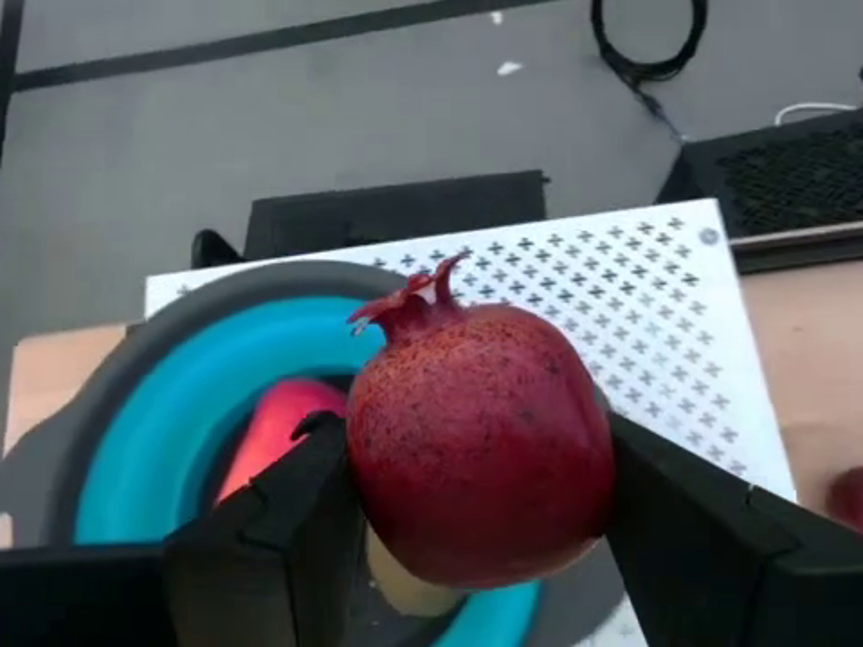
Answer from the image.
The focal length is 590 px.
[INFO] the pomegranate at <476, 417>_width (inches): 1.5
